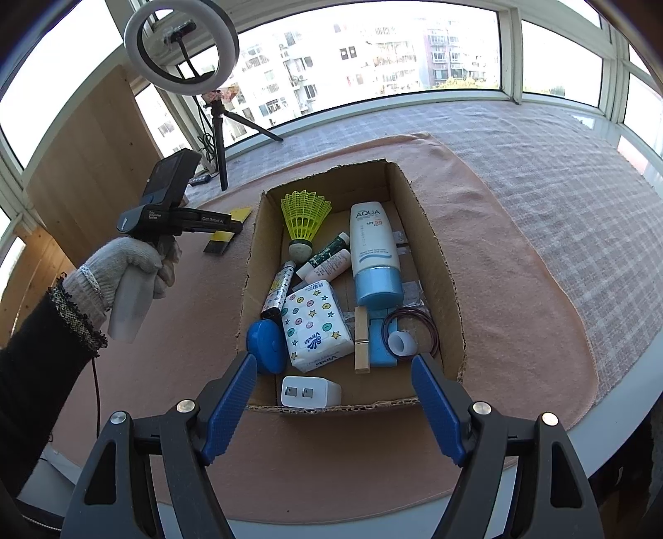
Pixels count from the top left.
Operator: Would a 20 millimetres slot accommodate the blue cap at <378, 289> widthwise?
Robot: No.
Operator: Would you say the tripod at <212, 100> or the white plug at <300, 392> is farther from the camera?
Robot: The farther one is the tripod.
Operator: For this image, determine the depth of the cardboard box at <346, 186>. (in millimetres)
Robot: Around 306 millimetres.
